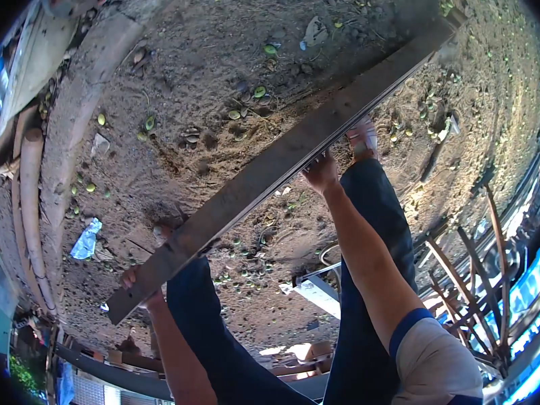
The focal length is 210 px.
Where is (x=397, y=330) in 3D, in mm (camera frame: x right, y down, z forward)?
(164, 167, 192)

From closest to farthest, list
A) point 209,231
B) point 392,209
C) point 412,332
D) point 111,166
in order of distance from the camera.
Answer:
point 412,332
point 209,231
point 392,209
point 111,166

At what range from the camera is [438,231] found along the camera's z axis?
3.632ft

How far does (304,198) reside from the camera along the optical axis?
2.399 ft

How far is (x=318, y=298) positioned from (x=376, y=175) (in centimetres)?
78.1

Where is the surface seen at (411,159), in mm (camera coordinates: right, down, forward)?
(578, -180, 695)

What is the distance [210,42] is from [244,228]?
63.2 cm

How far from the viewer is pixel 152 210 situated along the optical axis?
65.7 centimetres

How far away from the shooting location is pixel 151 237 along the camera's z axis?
2.404ft

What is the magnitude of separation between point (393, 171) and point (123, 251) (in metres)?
1.21

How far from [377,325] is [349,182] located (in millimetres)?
425

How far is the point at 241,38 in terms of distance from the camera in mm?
396

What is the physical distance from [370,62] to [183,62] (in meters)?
0.53

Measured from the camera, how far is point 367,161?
1.850 feet

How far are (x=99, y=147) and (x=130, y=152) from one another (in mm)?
123

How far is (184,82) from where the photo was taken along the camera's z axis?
44.0 cm

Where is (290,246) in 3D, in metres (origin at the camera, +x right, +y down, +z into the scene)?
(0.089, 0.188, 0.880)

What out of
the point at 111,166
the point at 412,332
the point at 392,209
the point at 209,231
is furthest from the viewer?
the point at 111,166

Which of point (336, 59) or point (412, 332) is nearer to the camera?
point (412, 332)

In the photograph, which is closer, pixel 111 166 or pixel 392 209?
pixel 392 209

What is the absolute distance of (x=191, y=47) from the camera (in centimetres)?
38.7

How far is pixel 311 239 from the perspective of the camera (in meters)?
0.88
